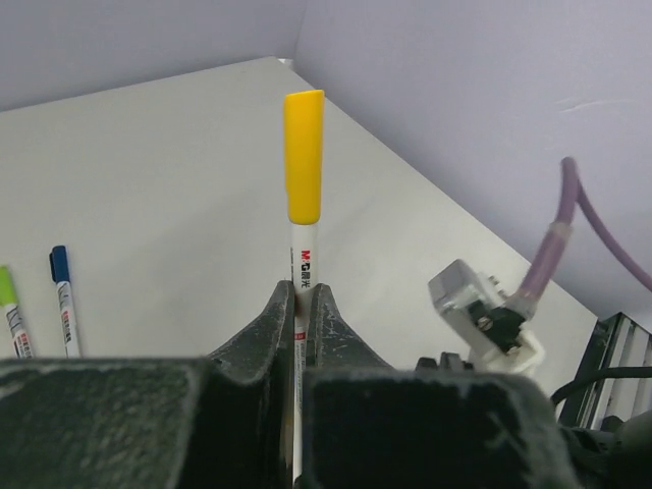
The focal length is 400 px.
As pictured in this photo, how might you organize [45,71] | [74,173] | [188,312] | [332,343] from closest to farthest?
1. [332,343]
2. [188,312]
3. [74,173]
4. [45,71]

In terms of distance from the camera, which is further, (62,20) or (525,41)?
(525,41)

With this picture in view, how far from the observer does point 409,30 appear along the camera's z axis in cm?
60.6

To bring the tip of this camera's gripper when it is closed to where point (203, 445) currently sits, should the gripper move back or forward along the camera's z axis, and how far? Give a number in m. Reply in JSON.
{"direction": "back", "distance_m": 0.111}

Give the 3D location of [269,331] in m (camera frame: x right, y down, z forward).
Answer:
(-0.014, 0.021, 0.098)

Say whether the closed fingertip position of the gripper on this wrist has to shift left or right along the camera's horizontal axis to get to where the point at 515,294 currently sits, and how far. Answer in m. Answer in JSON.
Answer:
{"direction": "right", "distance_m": 0.086}

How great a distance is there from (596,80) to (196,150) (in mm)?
514

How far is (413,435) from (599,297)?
2.312 feet

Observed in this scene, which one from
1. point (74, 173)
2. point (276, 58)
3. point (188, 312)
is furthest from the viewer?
point (276, 58)

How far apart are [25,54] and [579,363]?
77.3 centimetres

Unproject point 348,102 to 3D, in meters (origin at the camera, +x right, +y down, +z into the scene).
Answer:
(0.045, -0.269, 0.739)

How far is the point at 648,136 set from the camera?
0.476 m

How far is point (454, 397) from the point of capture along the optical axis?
0.106 feet

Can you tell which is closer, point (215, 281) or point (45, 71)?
point (215, 281)

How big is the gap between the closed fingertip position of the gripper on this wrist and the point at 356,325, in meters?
0.299

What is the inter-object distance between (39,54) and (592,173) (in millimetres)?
715

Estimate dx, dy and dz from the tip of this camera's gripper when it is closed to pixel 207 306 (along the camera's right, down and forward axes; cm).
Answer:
(-11.9, 4.0, 25.1)

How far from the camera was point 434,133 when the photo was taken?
2.148 ft

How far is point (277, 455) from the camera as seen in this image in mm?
67

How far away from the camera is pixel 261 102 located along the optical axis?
646mm

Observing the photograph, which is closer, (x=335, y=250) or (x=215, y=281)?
(x=215, y=281)

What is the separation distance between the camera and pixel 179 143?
1.742 ft

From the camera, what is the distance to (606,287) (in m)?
0.586

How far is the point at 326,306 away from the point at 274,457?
0.056 metres

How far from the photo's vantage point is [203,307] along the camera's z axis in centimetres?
39.8

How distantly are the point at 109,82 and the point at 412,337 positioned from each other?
0.536m

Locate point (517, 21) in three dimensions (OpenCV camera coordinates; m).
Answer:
(0.249, -0.292, 0.510)
